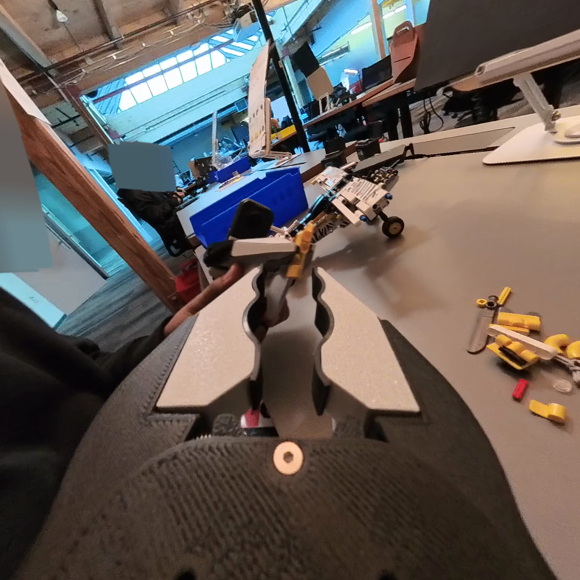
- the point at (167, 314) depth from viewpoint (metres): 2.3
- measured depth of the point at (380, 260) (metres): 0.3
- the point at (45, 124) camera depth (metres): 1.4
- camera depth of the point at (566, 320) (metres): 0.2
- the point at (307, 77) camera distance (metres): 2.5
